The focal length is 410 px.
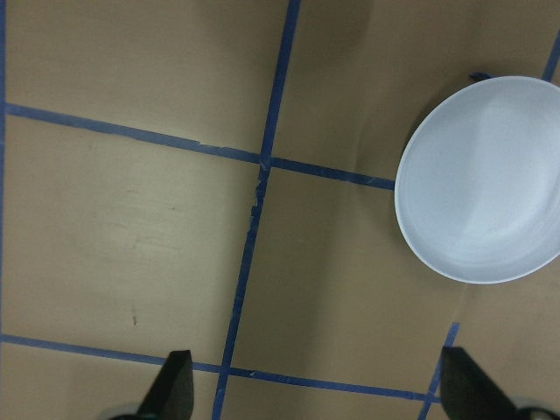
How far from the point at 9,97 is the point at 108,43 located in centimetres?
10.2

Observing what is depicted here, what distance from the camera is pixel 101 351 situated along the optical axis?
43.5cm

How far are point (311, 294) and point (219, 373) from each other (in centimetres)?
13.8

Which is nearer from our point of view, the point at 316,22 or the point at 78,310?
the point at 316,22

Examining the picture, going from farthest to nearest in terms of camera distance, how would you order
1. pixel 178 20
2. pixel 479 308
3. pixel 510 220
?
pixel 479 308 → pixel 510 220 → pixel 178 20

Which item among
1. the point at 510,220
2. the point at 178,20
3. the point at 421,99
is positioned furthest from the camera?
the point at 510,220

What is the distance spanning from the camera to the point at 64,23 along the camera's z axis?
1.128ft

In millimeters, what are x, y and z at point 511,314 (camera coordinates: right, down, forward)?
(257, 116, 455)

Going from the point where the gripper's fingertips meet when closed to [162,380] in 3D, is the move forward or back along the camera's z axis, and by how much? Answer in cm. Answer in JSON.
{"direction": "back", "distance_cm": 3.6}

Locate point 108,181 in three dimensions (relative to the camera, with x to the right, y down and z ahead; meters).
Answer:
(-0.165, -0.029, 0.384)

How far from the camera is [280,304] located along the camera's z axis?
1.418 feet

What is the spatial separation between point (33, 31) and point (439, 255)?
0.427 m

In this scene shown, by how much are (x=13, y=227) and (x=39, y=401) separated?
0.203 m

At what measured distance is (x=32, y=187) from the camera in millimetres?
382

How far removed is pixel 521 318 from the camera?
1.499 feet

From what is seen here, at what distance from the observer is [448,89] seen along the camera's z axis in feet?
1.247

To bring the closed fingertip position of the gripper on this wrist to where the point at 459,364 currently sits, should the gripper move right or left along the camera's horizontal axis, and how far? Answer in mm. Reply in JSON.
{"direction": "right", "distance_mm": 45}

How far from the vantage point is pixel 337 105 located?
1.238ft

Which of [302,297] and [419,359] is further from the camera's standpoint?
[419,359]

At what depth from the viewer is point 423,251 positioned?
0.403 meters

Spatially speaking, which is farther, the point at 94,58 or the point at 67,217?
the point at 67,217

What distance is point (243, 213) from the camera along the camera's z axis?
0.401m

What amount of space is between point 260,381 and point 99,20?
15.55 inches

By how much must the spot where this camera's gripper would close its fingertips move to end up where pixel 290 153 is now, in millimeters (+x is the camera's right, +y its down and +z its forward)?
(-5, -113, 227)

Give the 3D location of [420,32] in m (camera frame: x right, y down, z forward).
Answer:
(0.124, -0.161, 0.364)

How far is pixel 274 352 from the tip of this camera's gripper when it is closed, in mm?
305

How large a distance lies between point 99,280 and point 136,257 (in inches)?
1.83
